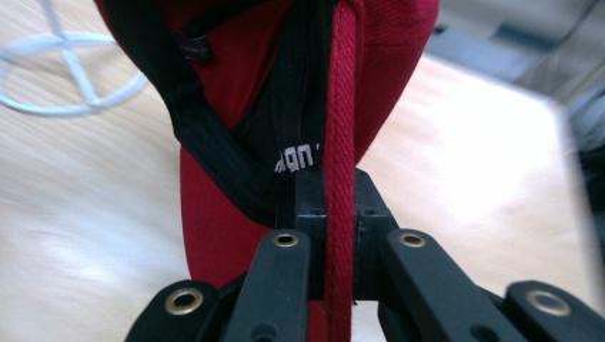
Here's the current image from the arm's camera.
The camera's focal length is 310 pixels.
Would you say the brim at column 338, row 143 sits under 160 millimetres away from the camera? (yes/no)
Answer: yes
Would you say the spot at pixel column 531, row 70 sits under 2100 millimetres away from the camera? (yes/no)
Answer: yes
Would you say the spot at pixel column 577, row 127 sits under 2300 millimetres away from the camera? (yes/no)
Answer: yes
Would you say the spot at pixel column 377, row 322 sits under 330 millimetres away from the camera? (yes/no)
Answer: yes
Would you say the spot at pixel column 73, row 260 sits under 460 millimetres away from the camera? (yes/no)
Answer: yes
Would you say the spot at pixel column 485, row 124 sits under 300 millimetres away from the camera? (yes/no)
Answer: no
